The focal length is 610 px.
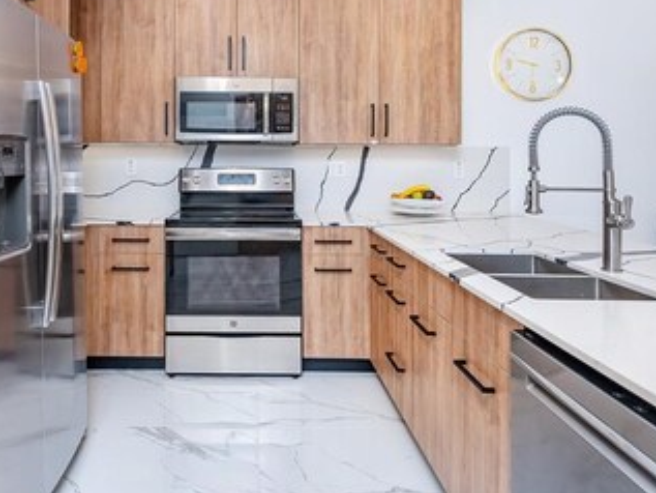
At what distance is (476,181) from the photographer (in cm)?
392

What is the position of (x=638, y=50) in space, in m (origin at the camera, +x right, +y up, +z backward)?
(2.00, 1.28, -3.96)

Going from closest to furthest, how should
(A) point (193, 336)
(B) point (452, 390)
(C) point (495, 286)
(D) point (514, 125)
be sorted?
(C) point (495, 286), (B) point (452, 390), (A) point (193, 336), (D) point (514, 125)

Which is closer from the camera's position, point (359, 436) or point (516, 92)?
point (359, 436)

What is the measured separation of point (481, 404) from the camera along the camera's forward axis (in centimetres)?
171

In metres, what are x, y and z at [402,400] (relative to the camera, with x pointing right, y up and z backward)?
(0.31, -0.66, -2.78)

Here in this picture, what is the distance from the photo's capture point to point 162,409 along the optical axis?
2948 millimetres

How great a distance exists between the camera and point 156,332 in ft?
11.1

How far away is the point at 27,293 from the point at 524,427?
4.54ft

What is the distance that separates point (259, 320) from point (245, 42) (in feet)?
5.14

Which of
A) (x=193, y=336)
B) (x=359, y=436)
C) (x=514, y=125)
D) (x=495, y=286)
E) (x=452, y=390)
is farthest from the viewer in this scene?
(x=514, y=125)

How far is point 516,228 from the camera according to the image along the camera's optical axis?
306 cm

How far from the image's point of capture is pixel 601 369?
1050mm

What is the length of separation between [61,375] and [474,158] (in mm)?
2784

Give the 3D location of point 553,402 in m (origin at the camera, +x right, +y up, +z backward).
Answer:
(0.44, -0.30, -1.27)

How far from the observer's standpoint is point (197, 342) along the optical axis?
3345 mm

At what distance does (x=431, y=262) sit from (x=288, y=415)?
124cm

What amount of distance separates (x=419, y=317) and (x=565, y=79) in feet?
7.80

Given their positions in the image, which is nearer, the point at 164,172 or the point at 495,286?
the point at 495,286

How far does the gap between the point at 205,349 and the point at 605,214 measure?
2210 millimetres

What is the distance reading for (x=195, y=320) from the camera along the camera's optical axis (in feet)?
11.0

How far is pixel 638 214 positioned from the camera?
160 inches

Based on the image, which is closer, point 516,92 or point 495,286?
point 495,286
